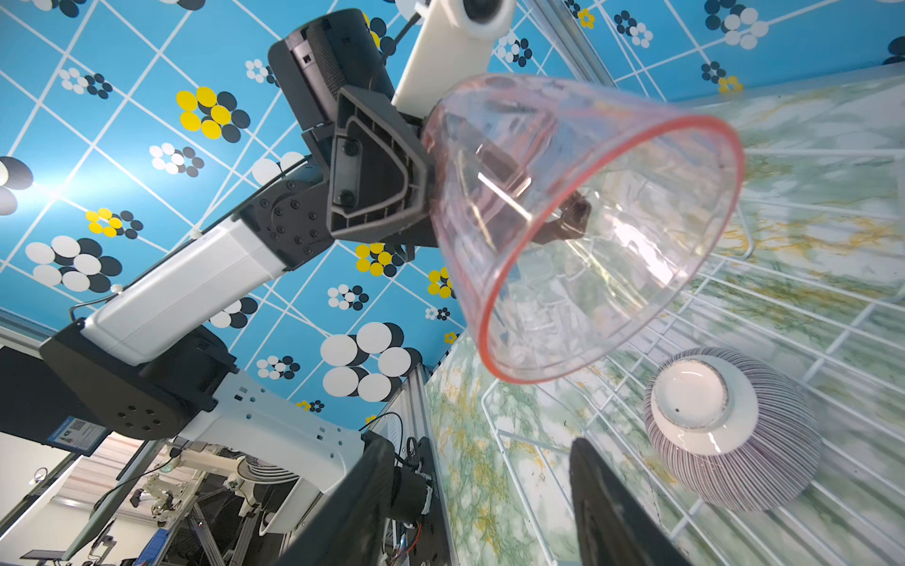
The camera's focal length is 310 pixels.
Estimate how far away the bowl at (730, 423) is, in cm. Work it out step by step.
Actual size ≈ 10.1 cm
Opposite edges: (686, 485), (777, 372)
Size in pixels = √((777 − 686)² + (485 − 372)²) = 145 px
Depth = focal length × actual size ÷ size in pixels = 310 × 10.1 ÷ 145 = 21.6 cm
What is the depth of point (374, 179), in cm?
15.0
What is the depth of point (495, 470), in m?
0.436
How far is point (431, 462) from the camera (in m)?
0.539
